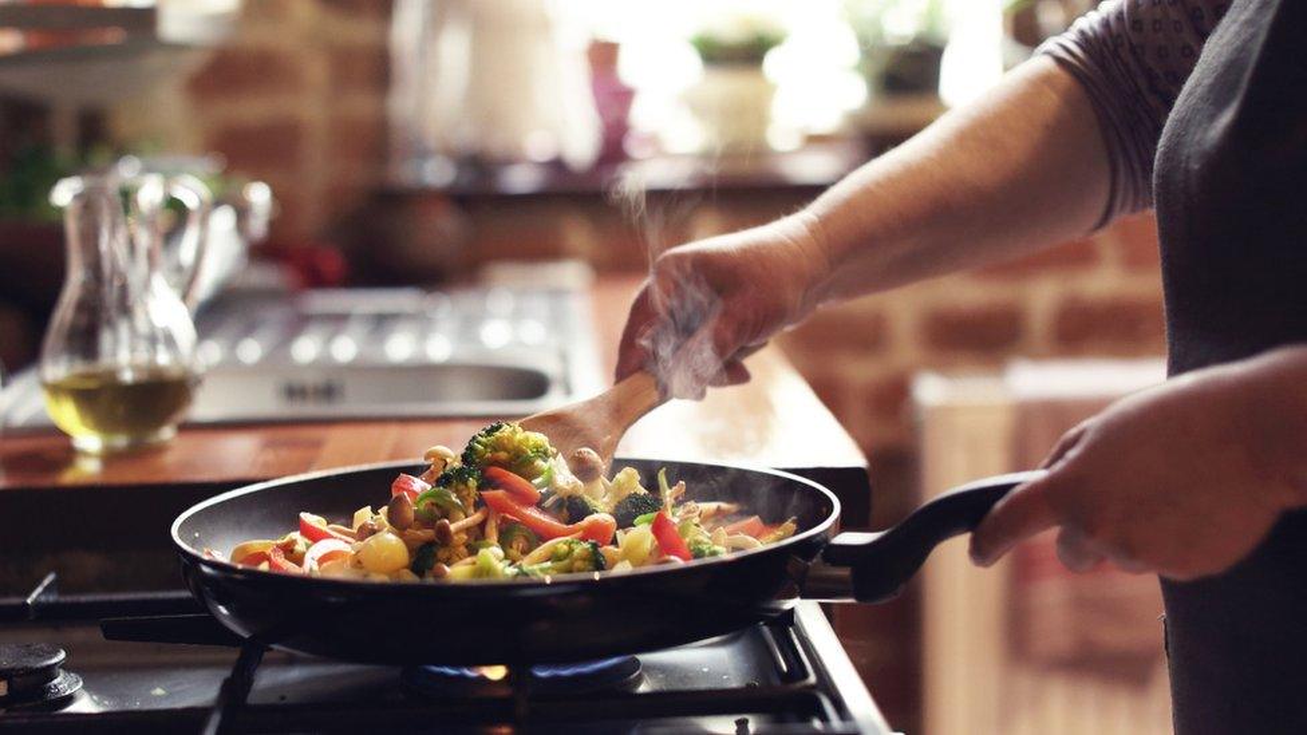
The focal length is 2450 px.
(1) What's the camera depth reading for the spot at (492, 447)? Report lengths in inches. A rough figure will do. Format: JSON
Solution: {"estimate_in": 42}
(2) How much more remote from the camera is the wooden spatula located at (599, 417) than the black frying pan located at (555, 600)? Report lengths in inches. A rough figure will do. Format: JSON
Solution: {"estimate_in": 9}
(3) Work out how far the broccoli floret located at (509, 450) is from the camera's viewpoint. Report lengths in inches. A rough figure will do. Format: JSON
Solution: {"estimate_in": 42}
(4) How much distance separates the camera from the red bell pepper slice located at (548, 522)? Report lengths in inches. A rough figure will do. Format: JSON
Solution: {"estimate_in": 42}
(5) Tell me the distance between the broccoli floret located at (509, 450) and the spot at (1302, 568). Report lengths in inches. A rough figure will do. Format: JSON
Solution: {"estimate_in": 14}
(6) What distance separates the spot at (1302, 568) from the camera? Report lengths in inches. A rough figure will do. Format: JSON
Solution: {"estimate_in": 41}
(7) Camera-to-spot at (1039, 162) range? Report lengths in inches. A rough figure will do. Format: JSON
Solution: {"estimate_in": 51}
